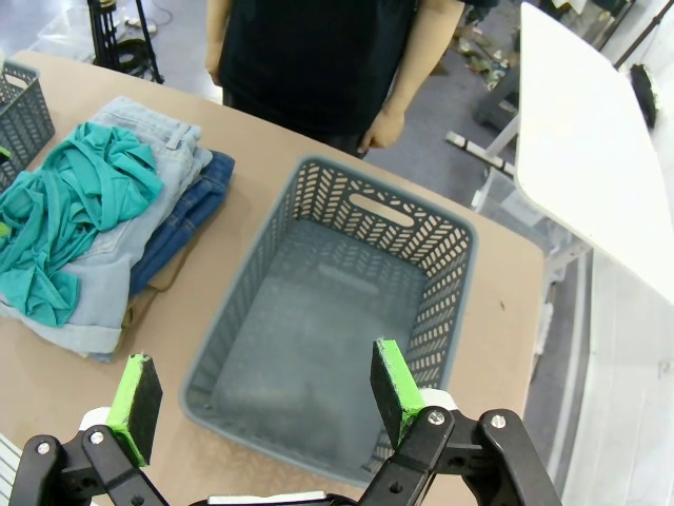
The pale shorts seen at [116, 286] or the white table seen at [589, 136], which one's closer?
the pale shorts

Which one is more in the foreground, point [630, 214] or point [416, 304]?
point [416, 304]

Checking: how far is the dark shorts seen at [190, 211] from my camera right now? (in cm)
44.1 centimeters

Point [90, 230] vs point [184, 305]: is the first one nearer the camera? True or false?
true

